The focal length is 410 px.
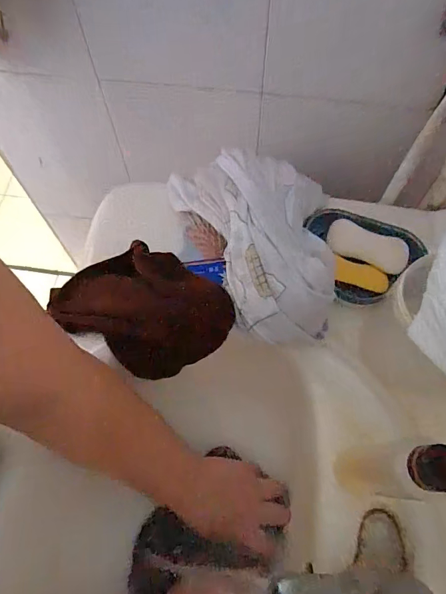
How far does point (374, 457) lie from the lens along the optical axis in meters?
0.391

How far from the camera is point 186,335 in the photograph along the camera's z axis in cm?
40.9

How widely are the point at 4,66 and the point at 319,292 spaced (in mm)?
484

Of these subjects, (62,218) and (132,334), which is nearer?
(132,334)

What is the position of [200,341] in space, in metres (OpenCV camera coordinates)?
(-0.023, 0.045, 0.409)

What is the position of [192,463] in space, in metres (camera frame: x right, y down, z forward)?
(-0.030, 0.163, 0.394)

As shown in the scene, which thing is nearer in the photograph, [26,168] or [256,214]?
[256,214]

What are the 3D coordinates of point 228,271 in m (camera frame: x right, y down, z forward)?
(0.006, -0.025, 0.397)

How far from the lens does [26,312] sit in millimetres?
260

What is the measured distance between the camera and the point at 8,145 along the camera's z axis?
2.233 feet

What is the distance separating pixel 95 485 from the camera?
40.0 cm

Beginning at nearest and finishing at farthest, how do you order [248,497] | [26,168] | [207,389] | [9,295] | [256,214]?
[9,295]
[256,214]
[248,497]
[207,389]
[26,168]

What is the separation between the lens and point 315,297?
0.359 m

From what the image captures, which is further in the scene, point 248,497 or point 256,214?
point 248,497

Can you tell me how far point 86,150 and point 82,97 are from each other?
0.107 m

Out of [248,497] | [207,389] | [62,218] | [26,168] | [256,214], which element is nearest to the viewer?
[256,214]

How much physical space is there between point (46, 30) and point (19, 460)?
0.470m

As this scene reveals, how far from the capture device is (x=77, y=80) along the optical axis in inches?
21.34

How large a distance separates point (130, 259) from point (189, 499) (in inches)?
9.74

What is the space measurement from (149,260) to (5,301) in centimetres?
18.0

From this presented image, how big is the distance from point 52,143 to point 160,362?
17.80 inches

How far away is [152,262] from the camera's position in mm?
414

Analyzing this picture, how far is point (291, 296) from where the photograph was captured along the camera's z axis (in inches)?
14.11
